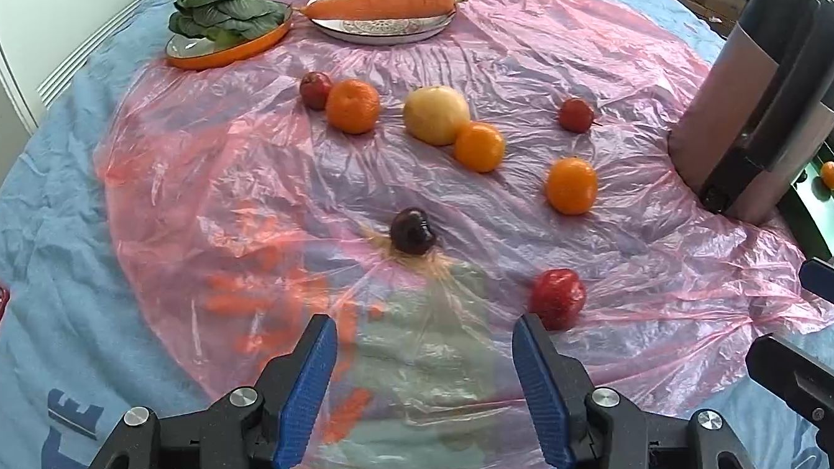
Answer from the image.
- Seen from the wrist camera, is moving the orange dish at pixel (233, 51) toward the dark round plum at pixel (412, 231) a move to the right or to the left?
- Right.
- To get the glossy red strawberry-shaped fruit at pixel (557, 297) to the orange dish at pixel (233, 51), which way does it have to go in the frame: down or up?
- Up.
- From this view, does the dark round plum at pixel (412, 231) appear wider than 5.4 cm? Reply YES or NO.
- NO.
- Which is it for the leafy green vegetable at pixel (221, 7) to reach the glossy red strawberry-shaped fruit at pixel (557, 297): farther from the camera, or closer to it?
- Closer.
